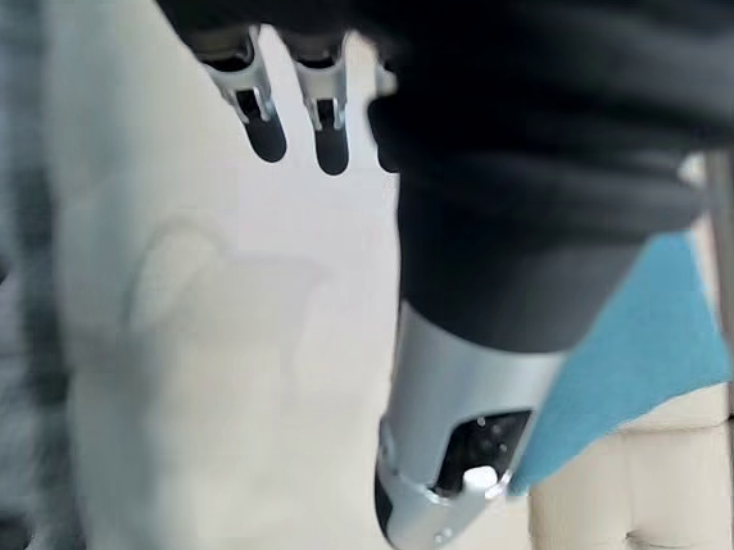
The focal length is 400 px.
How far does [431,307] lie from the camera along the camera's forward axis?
0.068m

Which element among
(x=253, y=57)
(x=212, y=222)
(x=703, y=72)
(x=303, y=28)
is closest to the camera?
(x=703, y=72)

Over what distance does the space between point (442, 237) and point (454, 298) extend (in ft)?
0.033

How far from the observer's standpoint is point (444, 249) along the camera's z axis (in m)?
0.063

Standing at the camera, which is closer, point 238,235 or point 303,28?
point 303,28

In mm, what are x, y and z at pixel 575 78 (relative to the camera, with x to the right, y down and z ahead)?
(24, -22, 47)

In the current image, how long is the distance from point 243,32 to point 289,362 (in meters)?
0.253

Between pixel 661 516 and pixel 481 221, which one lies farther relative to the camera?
pixel 661 516

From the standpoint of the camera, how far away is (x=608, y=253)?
5.6 cm

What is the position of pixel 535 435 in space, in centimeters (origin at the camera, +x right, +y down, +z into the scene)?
(20.8, 19.8, 48.5)

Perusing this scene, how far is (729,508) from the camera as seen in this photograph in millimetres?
645

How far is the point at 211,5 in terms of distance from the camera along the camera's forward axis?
0.075m

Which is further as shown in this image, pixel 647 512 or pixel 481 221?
pixel 647 512

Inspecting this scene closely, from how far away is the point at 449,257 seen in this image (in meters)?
0.063

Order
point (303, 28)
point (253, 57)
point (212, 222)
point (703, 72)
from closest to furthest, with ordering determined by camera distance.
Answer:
point (703, 72) < point (303, 28) < point (253, 57) < point (212, 222)

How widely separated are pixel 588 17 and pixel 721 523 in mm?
934

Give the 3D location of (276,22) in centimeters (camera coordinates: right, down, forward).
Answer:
(-1.6, -4.5, 7.4)

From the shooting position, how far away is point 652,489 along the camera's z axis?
2.200 feet

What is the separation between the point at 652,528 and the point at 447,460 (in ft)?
2.741

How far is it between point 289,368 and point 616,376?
1.390 ft

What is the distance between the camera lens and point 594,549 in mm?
658

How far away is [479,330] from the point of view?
64 millimetres

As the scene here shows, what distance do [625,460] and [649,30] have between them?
85.3 centimetres
